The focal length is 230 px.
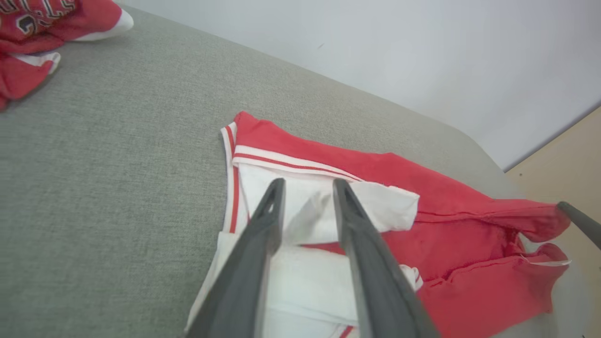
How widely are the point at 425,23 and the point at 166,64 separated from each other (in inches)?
24.38

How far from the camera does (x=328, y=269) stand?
0.142 m

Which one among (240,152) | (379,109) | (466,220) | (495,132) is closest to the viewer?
(240,152)

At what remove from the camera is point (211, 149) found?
0.579ft

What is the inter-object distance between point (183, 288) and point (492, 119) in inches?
46.04

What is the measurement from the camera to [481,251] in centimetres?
24.9

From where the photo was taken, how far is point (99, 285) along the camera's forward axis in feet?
0.348

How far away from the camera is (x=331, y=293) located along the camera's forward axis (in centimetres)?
13.3

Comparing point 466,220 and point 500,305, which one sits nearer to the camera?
point 500,305

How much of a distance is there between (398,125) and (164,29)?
0.368m

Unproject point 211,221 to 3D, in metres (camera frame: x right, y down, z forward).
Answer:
(-0.056, 0.037, 0.145)

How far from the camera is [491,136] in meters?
0.981

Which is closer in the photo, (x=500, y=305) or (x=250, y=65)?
(x=500, y=305)

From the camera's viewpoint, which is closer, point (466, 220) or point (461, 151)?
point (466, 220)

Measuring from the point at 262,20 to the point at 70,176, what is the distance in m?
0.485

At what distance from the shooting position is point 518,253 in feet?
0.863

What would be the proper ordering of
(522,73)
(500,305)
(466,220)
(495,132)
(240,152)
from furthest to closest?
(495,132) → (522,73) → (466,220) → (500,305) → (240,152)

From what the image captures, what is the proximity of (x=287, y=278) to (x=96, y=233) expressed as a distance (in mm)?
104

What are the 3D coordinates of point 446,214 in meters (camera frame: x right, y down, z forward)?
(0.153, 0.054, 0.235)

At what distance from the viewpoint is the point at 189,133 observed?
0.178m

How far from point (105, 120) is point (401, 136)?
35.6 centimetres

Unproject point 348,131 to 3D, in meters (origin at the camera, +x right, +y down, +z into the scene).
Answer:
(0.061, -0.039, 0.287)

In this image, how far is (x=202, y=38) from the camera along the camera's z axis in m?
0.308
